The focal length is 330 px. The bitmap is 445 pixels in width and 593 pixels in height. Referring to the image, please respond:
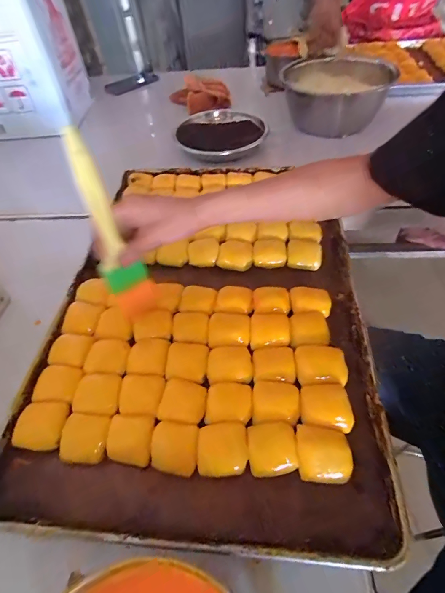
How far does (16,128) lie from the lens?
840mm

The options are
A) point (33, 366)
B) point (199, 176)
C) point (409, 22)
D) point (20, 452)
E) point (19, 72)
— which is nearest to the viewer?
point (20, 452)

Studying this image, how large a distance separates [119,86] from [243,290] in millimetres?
962

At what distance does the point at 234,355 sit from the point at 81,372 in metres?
0.185

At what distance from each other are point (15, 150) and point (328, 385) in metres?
0.977

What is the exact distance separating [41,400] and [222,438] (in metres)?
0.209

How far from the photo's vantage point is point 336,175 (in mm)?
414

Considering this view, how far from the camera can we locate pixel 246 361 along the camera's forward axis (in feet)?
1.276

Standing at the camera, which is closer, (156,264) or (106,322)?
(106,322)

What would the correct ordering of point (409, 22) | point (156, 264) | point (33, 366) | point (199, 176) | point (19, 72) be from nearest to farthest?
point (33, 366) < point (156, 264) < point (199, 176) < point (19, 72) < point (409, 22)

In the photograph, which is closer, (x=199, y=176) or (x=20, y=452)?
(x=20, y=452)

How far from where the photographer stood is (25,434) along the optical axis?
350 millimetres

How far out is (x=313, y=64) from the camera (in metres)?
0.786

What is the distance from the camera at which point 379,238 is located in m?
1.175

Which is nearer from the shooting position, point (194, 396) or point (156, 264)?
point (194, 396)

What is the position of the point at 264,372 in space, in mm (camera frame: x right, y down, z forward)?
(48, 87, 379)

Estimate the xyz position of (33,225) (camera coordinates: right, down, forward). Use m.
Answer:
(-0.350, -0.131, 0.608)

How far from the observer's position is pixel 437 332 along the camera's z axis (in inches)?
44.48

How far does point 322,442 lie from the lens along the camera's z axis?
0.322 m

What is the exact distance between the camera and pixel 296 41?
90.2 cm

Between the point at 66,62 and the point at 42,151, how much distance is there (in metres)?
0.226

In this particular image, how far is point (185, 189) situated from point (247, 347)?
1.173ft

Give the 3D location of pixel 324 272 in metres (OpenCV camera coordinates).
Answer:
(0.152, -0.036, 0.488)
